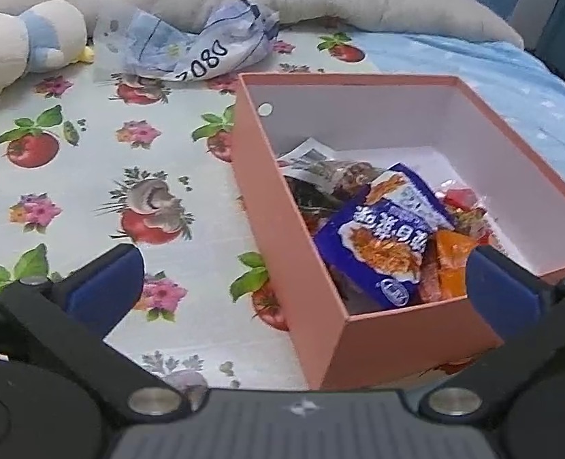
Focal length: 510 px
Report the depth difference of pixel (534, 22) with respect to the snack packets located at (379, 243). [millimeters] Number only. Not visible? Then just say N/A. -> 1731
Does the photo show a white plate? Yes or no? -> no
